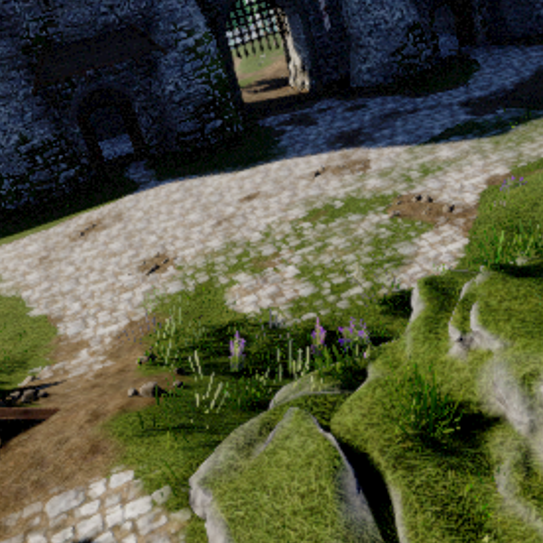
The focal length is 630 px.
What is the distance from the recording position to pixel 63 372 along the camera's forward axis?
14.5 m

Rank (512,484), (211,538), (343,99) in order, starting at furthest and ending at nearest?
(343,99), (211,538), (512,484)

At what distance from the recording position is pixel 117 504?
8.30m

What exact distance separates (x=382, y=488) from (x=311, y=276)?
9.12m

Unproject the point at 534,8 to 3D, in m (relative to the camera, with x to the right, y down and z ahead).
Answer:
(14.81, -14.89, 34.05)

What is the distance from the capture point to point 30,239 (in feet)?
77.9

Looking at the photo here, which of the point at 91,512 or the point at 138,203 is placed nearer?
the point at 91,512

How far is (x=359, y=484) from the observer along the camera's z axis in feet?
23.2

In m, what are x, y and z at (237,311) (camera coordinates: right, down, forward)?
(-0.84, 0.87, 15.37)

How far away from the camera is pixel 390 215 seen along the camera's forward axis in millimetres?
17732

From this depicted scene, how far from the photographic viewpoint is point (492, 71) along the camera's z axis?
29467 millimetres

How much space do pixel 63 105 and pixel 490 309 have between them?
82.2 feet

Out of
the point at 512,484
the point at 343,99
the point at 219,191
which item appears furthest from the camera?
the point at 343,99

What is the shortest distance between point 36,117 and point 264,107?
1368cm

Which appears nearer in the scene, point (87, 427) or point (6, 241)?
point (87, 427)

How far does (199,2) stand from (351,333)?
25.0 meters

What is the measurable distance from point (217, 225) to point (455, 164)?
7860 millimetres

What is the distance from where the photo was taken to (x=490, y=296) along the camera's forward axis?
29.1 feet

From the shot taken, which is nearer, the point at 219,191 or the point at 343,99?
the point at 219,191

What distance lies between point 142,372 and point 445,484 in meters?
7.27

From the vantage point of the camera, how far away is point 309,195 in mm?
20596

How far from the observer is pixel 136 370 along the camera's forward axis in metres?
13.0

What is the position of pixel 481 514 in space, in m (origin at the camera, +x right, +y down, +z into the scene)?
(2.04, 2.32, 6.64)
